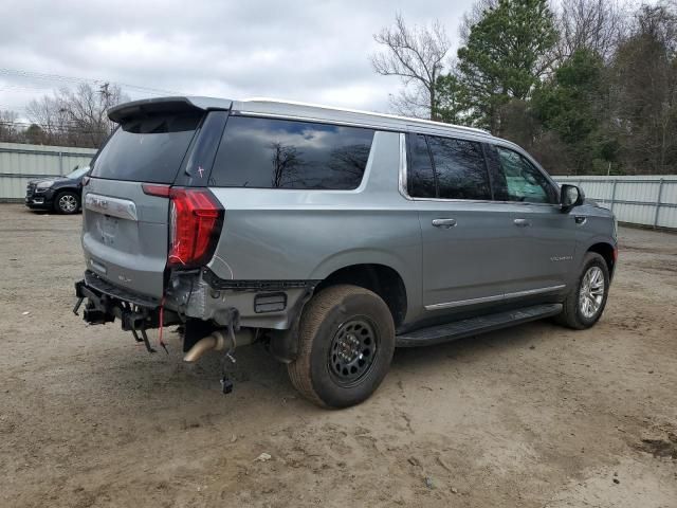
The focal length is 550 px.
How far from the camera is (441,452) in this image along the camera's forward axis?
3367 millimetres

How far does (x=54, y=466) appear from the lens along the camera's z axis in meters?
3.08

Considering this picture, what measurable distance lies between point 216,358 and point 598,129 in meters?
29.7

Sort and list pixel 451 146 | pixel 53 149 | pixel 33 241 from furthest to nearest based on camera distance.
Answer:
pixel 53 149 > pixel 33 241 > pixel 451 146

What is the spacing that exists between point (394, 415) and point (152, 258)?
1.94m

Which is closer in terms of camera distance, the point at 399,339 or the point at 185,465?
the point at 185,465

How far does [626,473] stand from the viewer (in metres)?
3.21

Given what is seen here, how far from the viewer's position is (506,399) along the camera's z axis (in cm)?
416

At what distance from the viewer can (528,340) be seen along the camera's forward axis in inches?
223

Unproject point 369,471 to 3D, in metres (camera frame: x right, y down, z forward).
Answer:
(0.18, 1.24, 3.12)

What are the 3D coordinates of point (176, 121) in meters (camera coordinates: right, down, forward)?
(-1.04, -0.85, 3.50)

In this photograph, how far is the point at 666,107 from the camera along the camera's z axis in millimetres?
24500

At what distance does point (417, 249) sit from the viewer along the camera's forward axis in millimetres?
4105

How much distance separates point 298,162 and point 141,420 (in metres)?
2.01

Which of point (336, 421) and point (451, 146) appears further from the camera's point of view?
point (451, 146)

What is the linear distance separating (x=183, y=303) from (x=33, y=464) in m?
1.21

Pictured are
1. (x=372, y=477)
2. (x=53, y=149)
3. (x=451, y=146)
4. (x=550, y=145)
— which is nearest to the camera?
(x=372, y=477)

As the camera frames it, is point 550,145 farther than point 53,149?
Yes

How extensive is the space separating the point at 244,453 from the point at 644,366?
3731 mm

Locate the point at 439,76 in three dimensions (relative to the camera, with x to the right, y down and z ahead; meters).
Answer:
(6.92, -12.14, 37.59)

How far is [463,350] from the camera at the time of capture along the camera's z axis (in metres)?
5.25

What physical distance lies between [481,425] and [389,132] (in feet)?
7.20

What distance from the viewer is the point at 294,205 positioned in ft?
11.2
